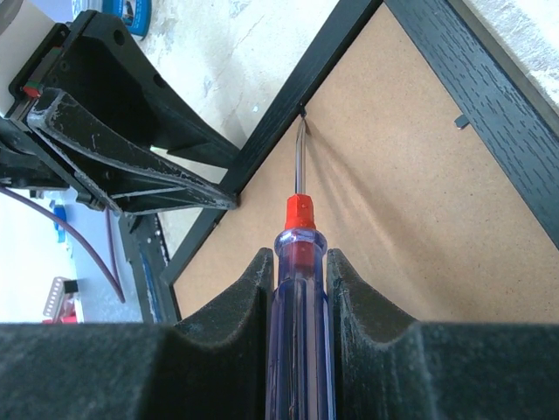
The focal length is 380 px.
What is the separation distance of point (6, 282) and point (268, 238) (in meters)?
2.96

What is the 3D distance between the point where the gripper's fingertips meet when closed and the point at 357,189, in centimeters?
4.9

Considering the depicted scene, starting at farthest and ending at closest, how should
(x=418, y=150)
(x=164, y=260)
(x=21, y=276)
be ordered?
(x=21, y=276) → (x=164, y=260) → (x=418, y=150)

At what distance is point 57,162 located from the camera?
0.737ft

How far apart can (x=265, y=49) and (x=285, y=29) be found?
0.079 feet

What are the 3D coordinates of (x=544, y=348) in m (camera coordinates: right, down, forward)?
(0.023, 0.012, 0.031)

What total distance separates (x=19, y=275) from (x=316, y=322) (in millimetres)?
3068

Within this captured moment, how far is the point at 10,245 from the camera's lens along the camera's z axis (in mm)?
2706

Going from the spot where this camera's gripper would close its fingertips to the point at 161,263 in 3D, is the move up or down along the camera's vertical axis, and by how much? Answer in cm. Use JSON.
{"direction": "down", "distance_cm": 4.5}

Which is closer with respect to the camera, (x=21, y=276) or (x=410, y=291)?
(x=410, y=291)

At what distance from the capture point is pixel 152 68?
236mm

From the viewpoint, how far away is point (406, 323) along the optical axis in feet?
0.24

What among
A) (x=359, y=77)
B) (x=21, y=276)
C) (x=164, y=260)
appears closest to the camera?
(x=359, y=77)

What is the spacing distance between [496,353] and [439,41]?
13.7 centimetres

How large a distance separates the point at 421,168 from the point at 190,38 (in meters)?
0.30

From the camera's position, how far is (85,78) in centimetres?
21.7

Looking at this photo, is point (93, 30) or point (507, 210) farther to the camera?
point (93, 30)

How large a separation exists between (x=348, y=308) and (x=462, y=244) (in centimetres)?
7.5

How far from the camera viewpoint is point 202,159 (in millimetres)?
276

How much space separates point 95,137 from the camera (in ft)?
0.68

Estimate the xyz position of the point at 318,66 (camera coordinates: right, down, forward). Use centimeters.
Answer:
(2.0, -7.2, 19.1)

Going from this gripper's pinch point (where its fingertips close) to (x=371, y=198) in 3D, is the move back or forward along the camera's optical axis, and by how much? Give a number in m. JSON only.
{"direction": "forward", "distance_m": 0.023}

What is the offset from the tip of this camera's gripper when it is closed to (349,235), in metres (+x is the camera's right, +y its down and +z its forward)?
(0.025, -0.005, 0.035)

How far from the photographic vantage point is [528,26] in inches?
5.23

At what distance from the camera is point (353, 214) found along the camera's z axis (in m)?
0.18

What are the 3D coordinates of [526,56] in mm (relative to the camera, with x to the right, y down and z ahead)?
(92, -57, 134)

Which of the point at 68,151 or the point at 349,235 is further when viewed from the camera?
the point at 68,151
